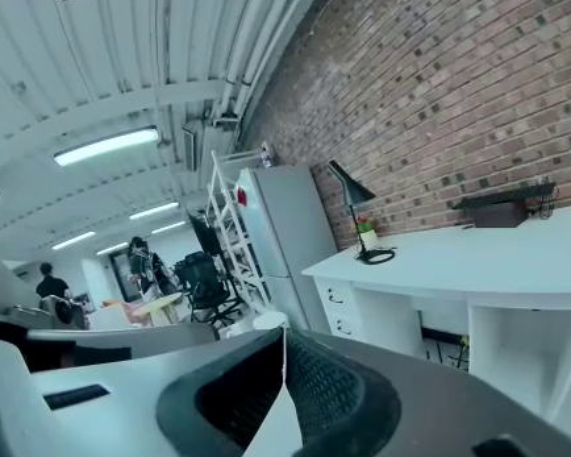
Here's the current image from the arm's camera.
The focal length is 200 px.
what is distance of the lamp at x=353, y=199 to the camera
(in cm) about 81.7 centimetres
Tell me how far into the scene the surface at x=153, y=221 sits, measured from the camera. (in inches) about 160.0 inches
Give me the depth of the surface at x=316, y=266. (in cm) about 111.1 centimetres
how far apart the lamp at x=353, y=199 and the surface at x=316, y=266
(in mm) about 465 millimetres
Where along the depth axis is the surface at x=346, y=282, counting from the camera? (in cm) about 86.0 centimetres
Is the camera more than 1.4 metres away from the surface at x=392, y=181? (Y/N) N
